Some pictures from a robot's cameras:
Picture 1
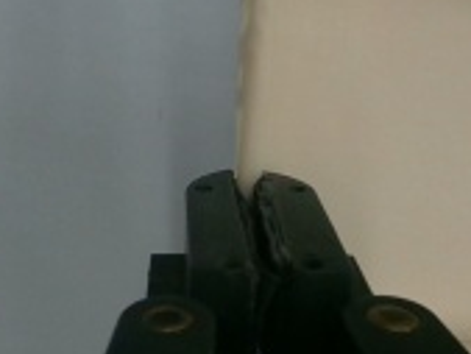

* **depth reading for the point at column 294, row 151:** 10 centimetres.
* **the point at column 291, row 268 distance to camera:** 7 centimetres.
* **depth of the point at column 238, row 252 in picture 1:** 8 centimetres.
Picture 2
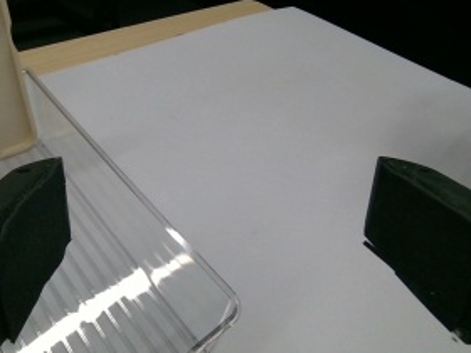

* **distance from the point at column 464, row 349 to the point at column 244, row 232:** 17 centimetres.
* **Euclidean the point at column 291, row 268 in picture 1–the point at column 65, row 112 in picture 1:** 13 centimetres.
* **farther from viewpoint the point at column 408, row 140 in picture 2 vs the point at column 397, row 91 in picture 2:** The point at column 397, row 91 in picture 2.
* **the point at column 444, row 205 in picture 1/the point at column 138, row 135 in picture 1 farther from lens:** The point at column 138, row 135 in picture 1.
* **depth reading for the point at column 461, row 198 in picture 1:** 10 centimetres.
